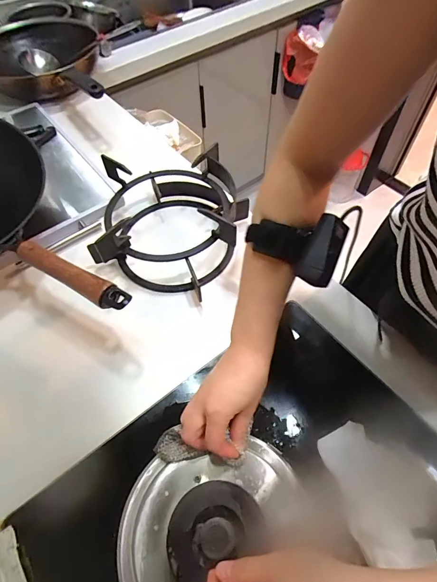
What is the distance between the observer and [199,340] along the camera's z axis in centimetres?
48.6

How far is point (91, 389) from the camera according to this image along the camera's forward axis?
1.473 ft

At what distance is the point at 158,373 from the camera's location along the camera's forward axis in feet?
1.492

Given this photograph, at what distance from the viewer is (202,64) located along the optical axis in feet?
3.746

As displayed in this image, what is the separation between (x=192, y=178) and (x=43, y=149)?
332mm

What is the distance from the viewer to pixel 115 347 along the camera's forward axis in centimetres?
48.2

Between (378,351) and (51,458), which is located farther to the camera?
(378,351)

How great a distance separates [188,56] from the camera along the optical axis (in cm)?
110.3

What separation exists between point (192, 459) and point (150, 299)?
23.5 cm

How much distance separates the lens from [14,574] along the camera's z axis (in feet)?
1.107

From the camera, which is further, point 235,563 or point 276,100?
point 276,100

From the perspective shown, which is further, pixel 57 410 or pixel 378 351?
pixel 378 351

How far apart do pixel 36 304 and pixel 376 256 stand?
501 mm

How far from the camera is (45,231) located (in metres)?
0.579

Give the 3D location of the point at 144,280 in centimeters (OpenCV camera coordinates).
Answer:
(-11.8, -1.7, 54.7)

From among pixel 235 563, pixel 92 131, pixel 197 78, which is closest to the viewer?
pixel 235 563

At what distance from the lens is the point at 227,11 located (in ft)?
3.855

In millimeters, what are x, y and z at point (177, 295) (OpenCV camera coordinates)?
(-62, 8, 526)

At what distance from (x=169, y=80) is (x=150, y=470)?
1.138 metres

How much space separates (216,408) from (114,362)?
182mm

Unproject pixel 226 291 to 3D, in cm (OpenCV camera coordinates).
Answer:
(1.3, 0.0, 52.4)

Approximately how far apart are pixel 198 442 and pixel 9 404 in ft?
0.802

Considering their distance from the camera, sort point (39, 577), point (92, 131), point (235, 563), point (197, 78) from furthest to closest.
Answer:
point (197, 78)
point (92, 131)
point (39, 577)
point (235, 563)
